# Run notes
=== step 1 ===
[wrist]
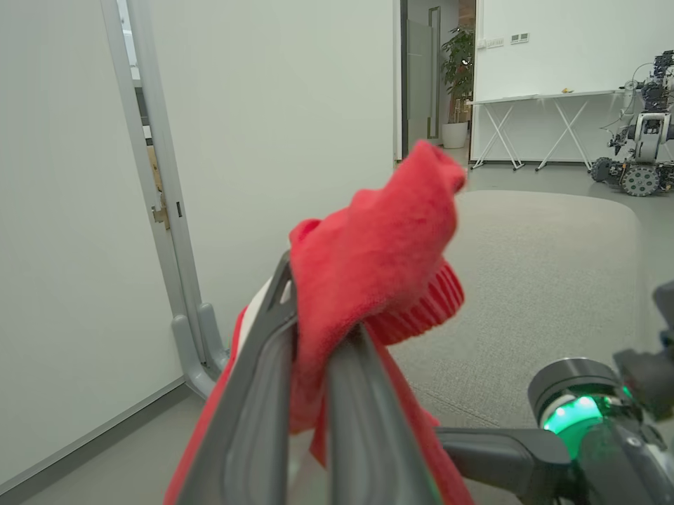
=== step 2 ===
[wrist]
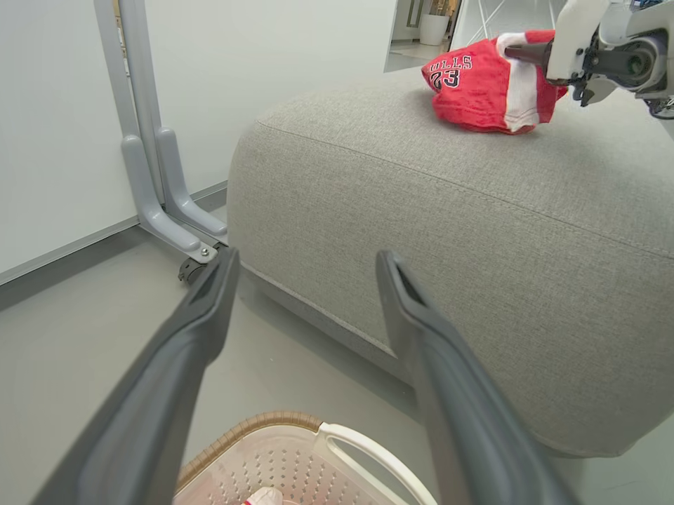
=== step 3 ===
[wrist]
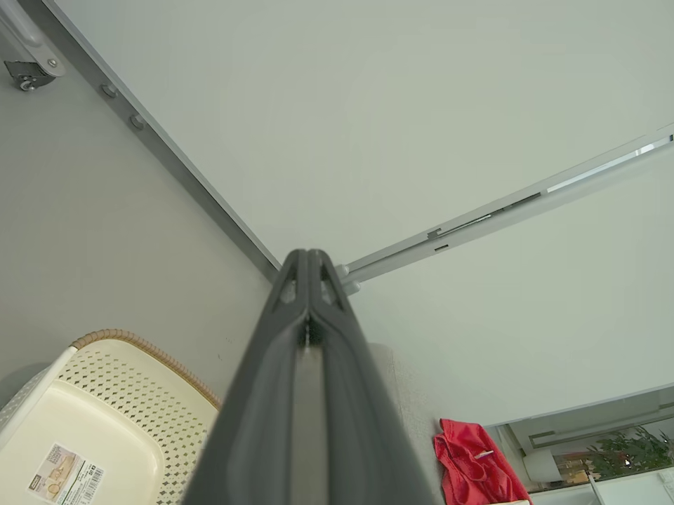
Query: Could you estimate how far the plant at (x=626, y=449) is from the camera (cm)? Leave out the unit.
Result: 419.7
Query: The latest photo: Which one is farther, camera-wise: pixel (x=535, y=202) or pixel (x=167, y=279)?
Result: pixel (x=535, y=202)
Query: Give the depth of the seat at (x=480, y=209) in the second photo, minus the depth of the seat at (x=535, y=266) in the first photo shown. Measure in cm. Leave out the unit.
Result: -32.1
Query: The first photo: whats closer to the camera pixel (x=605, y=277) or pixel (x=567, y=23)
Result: pixel (x=605, y=277)
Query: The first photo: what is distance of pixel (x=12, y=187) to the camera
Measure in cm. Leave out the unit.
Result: 48.5
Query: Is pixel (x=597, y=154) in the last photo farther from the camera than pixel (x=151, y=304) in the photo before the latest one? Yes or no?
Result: yes
